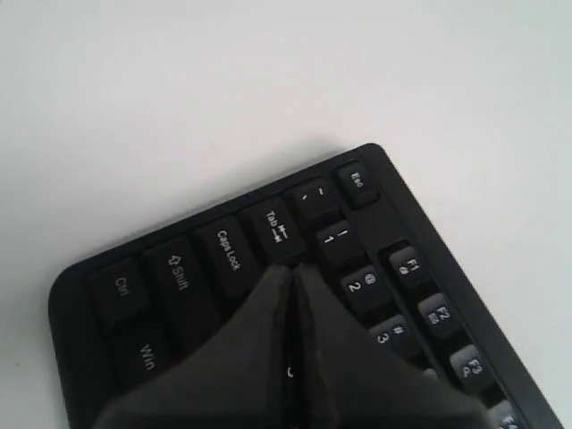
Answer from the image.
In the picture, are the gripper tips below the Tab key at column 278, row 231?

yes

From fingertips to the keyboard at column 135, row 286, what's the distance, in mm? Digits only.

61

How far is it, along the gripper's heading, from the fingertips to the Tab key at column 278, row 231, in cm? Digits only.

4.7

